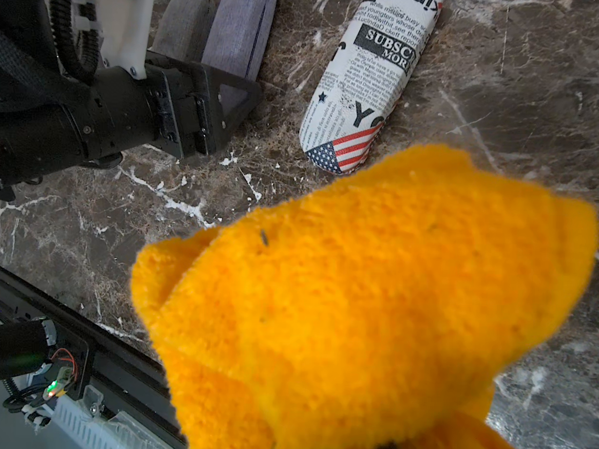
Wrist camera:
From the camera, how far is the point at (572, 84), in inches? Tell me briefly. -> In this image, the depth of the point at (572, 84) is roughly 7.7 inches.
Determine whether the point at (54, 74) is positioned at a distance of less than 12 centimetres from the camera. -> No.
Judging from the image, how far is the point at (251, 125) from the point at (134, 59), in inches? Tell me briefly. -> The distance separating the point at (251, 125) and the point at (134, 59) is roughly 4.5 inches.
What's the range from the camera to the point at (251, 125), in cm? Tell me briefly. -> The range from the camera to the point at (251, 125) is 33.9 centimetres.
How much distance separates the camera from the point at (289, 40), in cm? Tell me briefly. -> From the viewpoint of this photo, the point at (289, 40) is 32.4 centimetres away.
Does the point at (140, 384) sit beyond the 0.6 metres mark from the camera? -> No.
